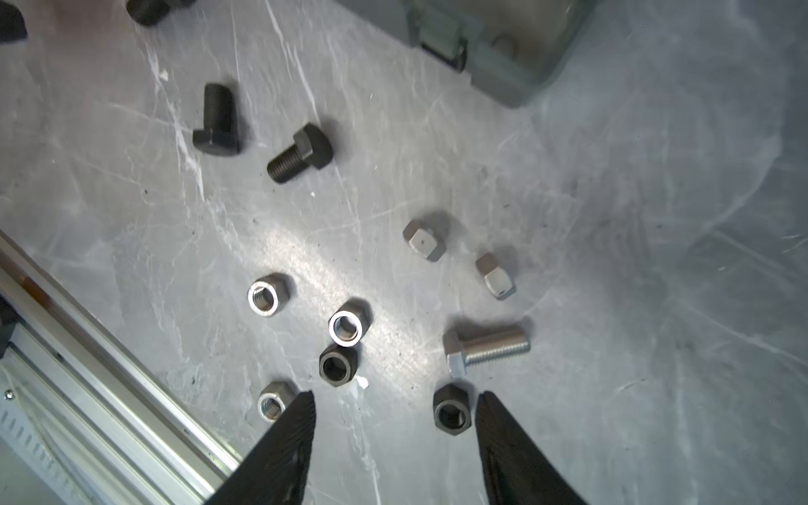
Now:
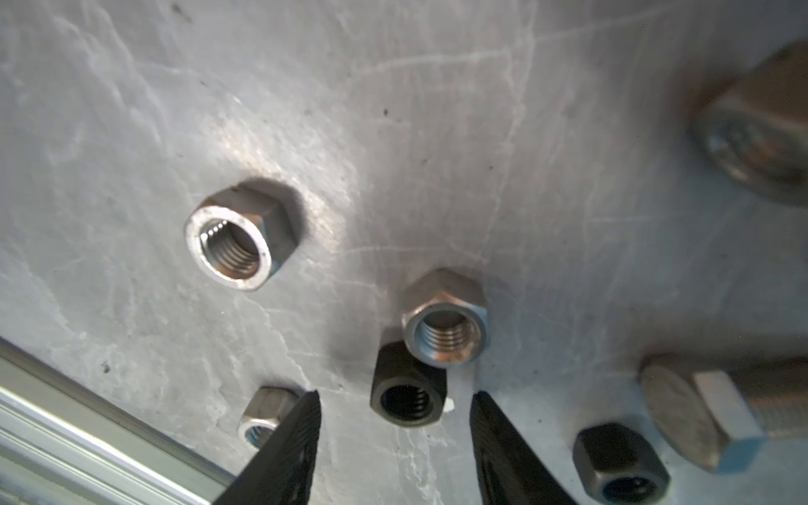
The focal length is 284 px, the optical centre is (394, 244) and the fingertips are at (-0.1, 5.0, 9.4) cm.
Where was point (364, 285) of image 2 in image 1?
[317, 315]
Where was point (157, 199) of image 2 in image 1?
[237, 284]
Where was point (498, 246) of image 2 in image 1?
[366, 290]
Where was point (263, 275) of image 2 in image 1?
[274, 308]
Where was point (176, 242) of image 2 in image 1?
[241, 302]
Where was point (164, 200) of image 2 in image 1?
[239, 284]
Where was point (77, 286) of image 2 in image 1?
[193, 330]
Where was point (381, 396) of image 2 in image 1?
[324, 366]
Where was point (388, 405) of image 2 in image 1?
[327, 372]
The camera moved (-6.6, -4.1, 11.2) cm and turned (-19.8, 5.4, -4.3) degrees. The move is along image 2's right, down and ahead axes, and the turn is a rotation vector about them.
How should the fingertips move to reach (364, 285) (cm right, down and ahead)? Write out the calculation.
Match in image 1: (317, 315)
Lens distortion: small, but non-square pixels can throw off triangulation
Depth ≈ 8.9 cm
Right of the camera = (x − centre x) × depth ÷ focal length = (364 − 394) × 8.9 ÷ 284 = -0.9 cm
Down from the camera = (y − centre y) × depth ÷ focal length = (285 − 244) × 8.9 ÷ 284 = 1.3 cm
From the fingertips = (right, down, depth) − fingertips = (-0.9, 1.3, 8.9) − (-0.1, 5.0, 9.4) = (-0.8, -3.7, -0.5) cm
Between the fingers? no
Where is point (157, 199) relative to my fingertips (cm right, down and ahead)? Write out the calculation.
Match in image 1: (237, 284)
Lens distortion: small
With the camera's turn undone = (237, 284) rotated by (19.8, -5.4, 4.3) degrees = (197, 170)
Disparity in x = 197 − 157 = 40 px
Pixels from centre = 197 − 394 = -197 px
Depth = (focal length × move right − pixels from centre × move ahead) ÷ disparity = (284 × (-6.6) − (-197) × 11.2) ÷ 40 = (-1874.4 − (-2206.4)) ÷ 40 = 332 ÷ 40 = 8.3 cm
Right of the camera = (x − centre x) × depth ÷ focal length = (157 − 394) × 8.3 ÷ 284 = -6.9 cm
Down from the camera = (y − centre y) × depth ÷ focal length = (199 − 244) × 8.3 ÷ 284 = -1.3 cm
From the fingertips = (right, down, depth) − fingertips = (-6.9, -1.3, 8.3) − (-0.1, 5.0, 9.4) = (-6.8, -6.3, -1.1) cm
Between the fingers? no
